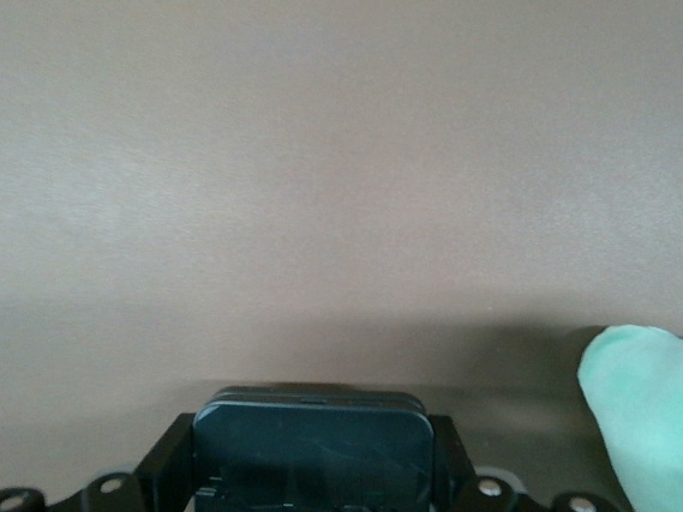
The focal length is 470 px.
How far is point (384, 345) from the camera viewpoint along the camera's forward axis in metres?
0.179

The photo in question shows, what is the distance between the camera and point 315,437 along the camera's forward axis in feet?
0.434

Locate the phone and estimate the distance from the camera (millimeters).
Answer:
(311, 456), 132 millimeters

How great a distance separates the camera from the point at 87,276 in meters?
0.176

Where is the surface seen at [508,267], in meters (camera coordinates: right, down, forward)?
(0.066, 0.005, 0.181)

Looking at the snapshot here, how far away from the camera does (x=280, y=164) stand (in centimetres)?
18.0

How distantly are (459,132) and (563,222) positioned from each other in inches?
2.16

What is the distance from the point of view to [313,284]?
0.179 metres

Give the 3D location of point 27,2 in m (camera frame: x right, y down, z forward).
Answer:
(-0.120, -0.097, 0.180)

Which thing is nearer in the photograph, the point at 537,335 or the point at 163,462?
the point at 163,462

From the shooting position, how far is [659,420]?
132mm

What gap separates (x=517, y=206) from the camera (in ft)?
0.599

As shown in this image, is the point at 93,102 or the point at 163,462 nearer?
the point at 163,462

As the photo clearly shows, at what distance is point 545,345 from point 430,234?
6.4 cm

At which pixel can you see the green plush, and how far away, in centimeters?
(664, 421), 13.0 centimeters

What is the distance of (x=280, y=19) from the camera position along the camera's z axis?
182mm

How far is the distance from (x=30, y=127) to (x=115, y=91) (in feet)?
0.114

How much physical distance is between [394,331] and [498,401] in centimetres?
5.0

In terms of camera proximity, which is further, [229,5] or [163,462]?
[229,5]
